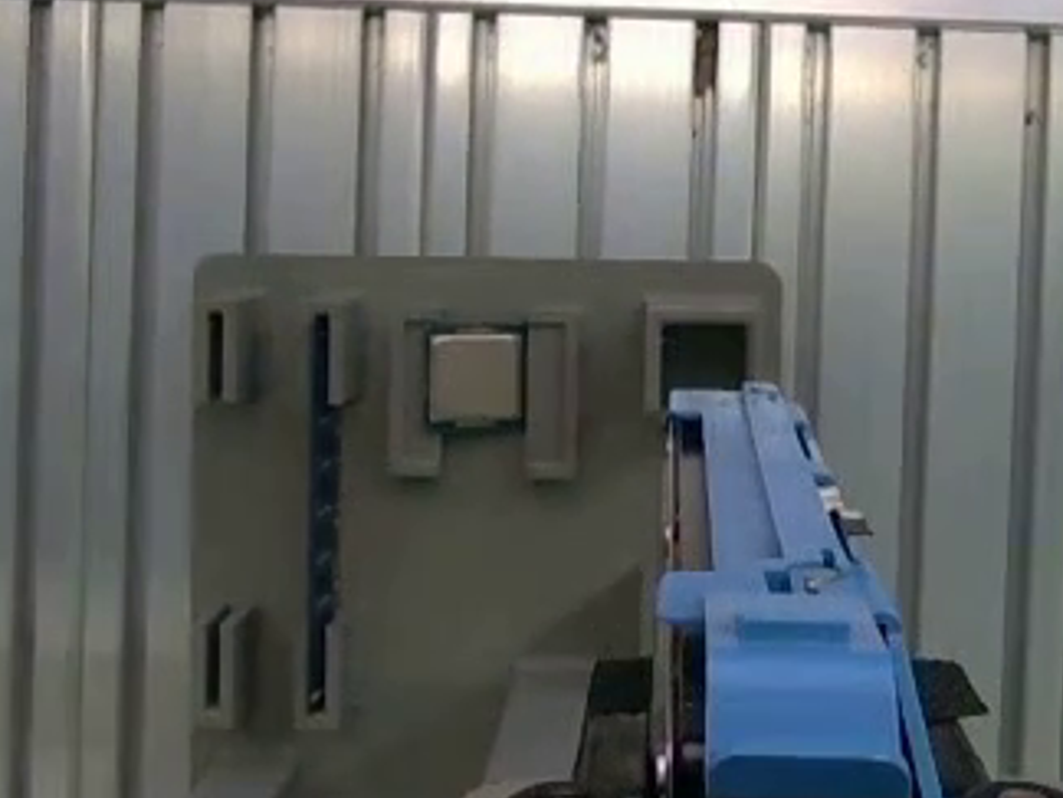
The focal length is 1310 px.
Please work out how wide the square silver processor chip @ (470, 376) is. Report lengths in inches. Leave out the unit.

1.2

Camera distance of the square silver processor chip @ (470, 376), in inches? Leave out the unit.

17.7

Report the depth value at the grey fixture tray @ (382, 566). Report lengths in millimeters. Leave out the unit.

459

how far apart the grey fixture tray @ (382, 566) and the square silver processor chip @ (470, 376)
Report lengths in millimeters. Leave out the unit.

77

